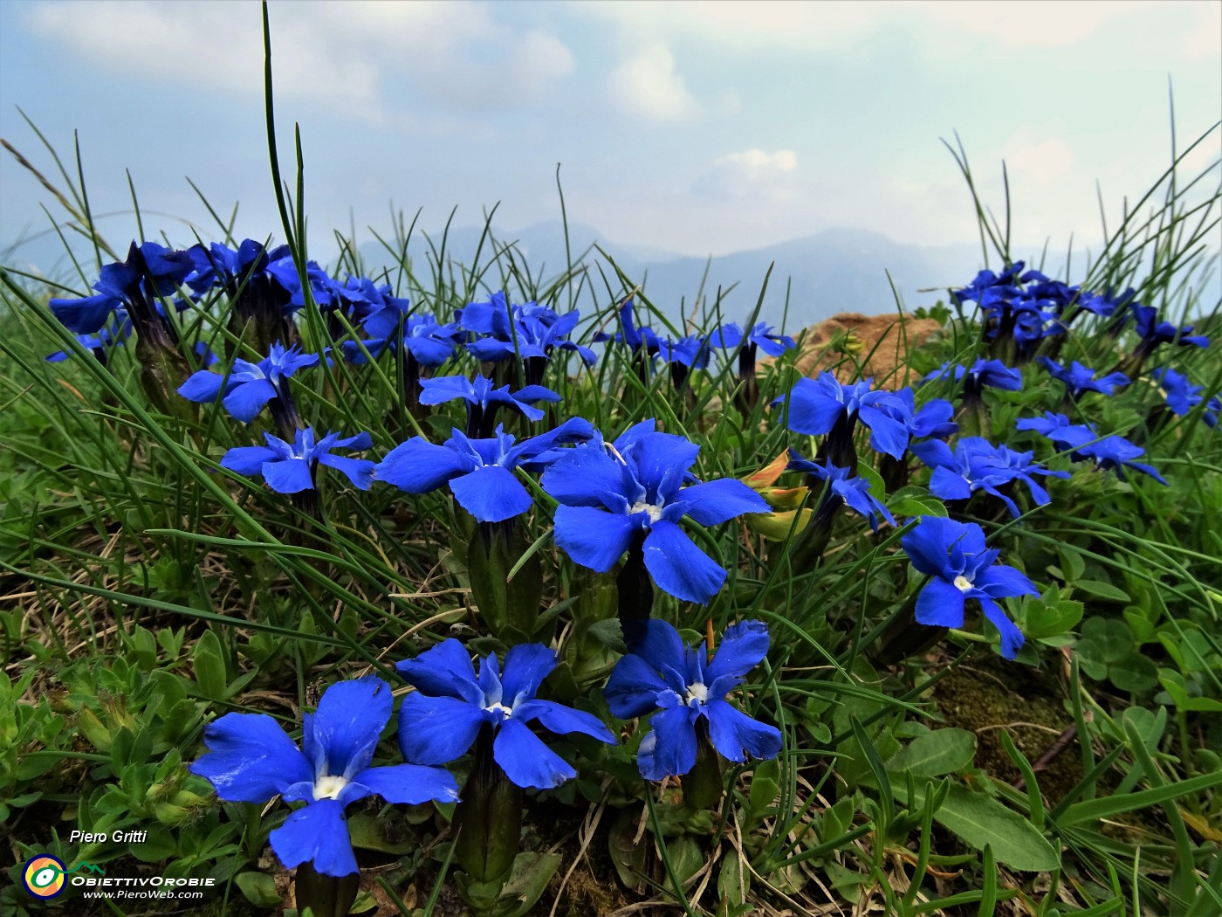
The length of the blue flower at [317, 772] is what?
approx. 2.2 cm
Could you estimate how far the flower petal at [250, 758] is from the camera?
approx. 7.2 cm
